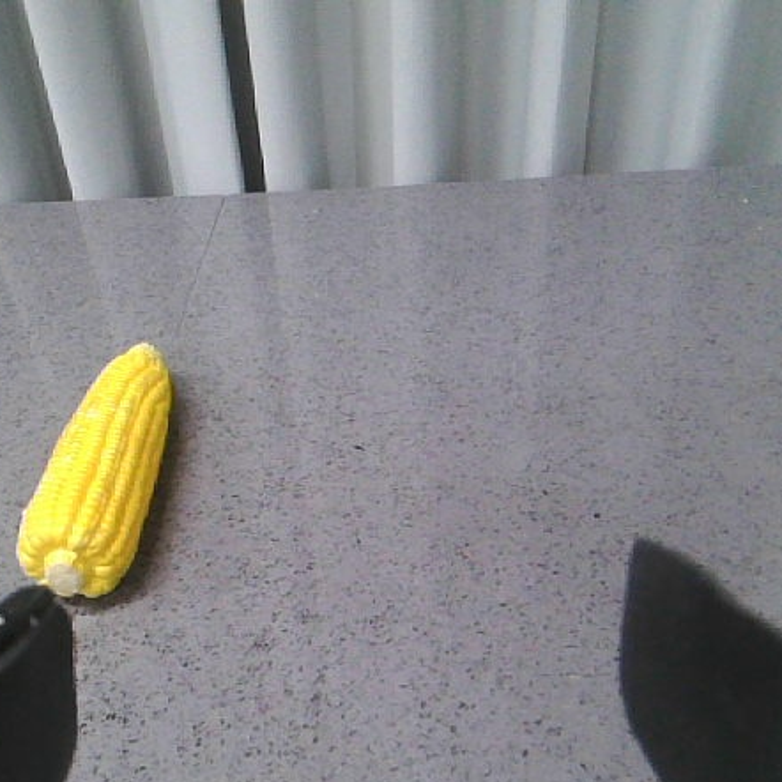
Relative to the gripper, the corn is on the left.
The camera sees the corn at a depth of 14.4in.
